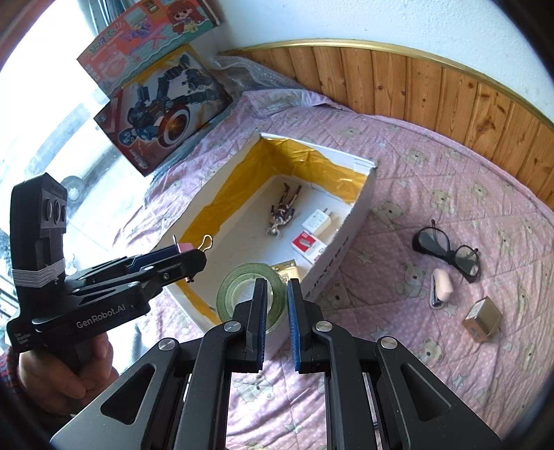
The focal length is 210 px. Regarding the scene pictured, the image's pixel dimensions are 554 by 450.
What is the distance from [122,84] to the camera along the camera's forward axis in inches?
18.78

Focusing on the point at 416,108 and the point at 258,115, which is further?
the point at 258,115

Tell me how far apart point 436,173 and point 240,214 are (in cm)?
44.9

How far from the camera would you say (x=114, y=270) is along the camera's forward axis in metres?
0.15

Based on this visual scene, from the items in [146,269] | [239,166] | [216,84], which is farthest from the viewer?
[216,84]

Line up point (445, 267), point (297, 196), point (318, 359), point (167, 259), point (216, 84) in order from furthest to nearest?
1. point (216, 84)
2. point (297, 196)
3. point (445, 267)
4. point (167, 259)
5. point (318, 359)

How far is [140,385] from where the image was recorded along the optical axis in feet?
0.15

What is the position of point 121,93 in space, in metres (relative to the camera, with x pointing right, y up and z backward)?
(-0.541, 0.478, -0.490)

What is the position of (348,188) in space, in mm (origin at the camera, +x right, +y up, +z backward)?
(129, 71, -351)

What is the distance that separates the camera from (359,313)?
28.4cm

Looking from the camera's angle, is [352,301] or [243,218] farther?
[243,218]

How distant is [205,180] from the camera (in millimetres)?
555

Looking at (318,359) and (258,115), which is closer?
(318,359)

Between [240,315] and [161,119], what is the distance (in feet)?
2.56

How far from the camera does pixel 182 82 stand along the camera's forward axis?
59.0cm

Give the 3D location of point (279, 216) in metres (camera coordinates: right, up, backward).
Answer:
(0.010, 0.023, -0.396)

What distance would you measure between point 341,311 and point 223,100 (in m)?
0.80

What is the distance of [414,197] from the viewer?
353 mm

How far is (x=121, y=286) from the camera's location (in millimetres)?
97

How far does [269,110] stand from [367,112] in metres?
0.31

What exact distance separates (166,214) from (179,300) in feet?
1.16

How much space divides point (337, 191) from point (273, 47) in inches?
22.46

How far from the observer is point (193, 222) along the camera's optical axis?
354mm
